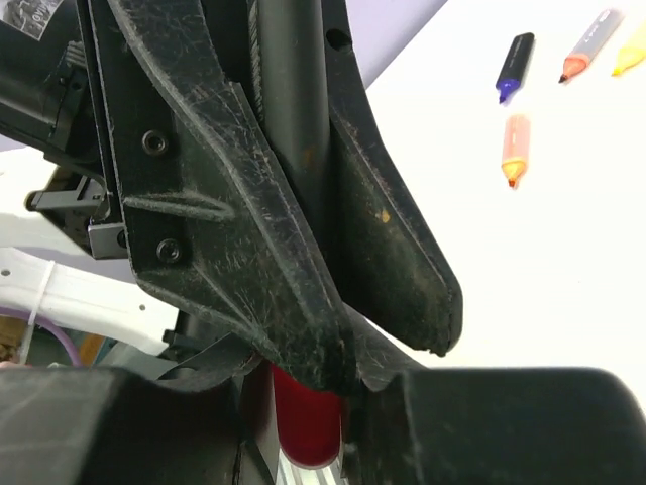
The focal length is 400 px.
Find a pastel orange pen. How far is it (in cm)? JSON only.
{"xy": [517, 130], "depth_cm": 41.4}
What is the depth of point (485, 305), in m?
0.367
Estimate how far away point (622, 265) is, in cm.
30.9
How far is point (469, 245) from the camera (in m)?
0.406
